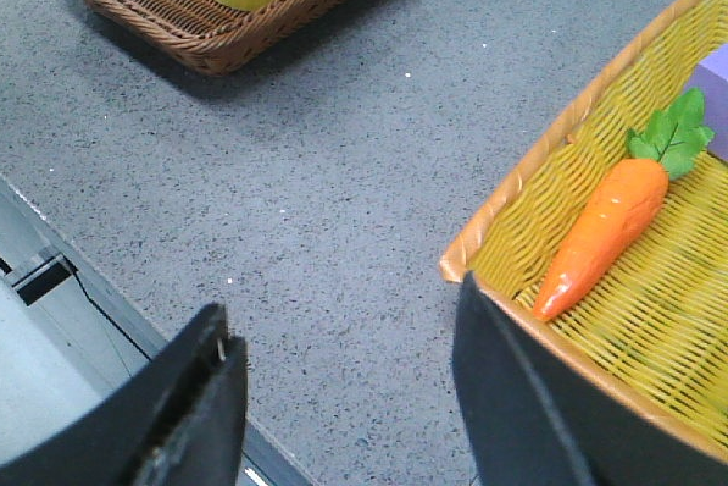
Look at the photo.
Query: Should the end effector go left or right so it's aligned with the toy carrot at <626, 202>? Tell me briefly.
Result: My answer: right.
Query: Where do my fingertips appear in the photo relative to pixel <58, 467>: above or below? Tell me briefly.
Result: In the photo, the fingertips are above pixel <58, 467>.
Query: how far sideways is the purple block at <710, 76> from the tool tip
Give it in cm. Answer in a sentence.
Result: My estimate is 25.1 cm to the right.
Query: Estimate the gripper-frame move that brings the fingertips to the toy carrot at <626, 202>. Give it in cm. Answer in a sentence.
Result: The hand-frame displacement from the fingertips to the toy carrot at <626, 202> is 17.5 cm to the right, 7.3 cm down and 24.8 cm forward.
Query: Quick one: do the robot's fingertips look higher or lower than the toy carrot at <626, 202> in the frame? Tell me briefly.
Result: The robot's fingertips are lower in the frame.
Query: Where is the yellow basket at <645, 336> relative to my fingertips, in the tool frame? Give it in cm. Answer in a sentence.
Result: Shift 17.6 cm to the right, 13.8 cm down and 20.1 cm forward.
